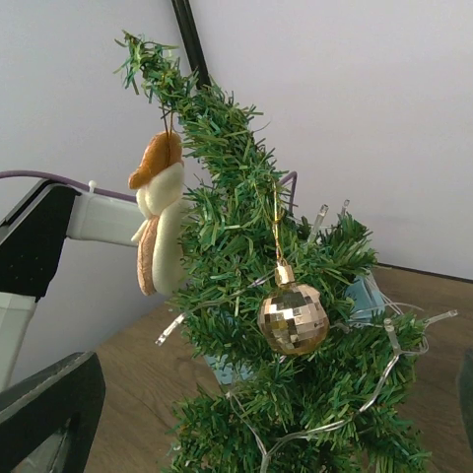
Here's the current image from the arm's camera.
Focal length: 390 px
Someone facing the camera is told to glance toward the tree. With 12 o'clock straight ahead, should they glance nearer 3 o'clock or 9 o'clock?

9 o'clock

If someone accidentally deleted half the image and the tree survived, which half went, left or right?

left

